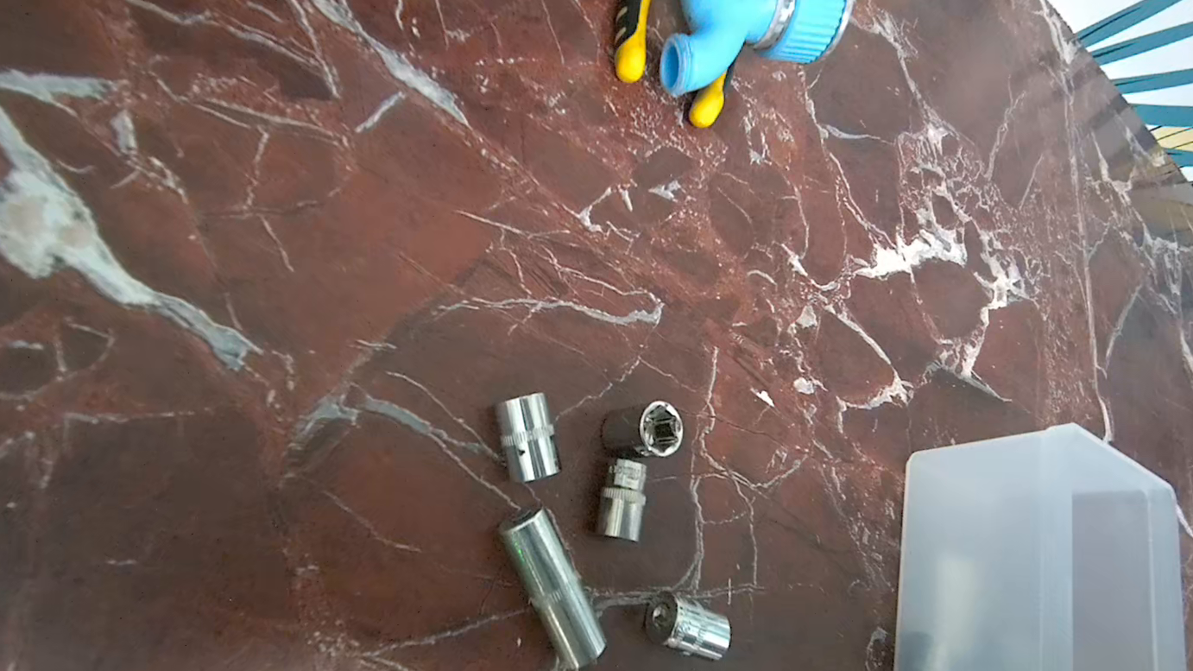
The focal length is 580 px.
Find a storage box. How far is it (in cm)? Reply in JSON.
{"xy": [1040, 552], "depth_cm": 23.2}
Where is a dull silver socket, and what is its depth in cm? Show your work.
Position in the image: (638, 429)
Edge pixels: (602, 429), (683, 429)
Size in pixels = 683 - 602 = 81 px
Real size ~ 2.8 cm
Depth = focal length * real size / size in pixels = 580 * 2.8 / 81 = 20.0 cm
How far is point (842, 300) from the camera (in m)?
0.291
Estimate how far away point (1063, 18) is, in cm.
47.7
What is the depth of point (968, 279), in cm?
35.2
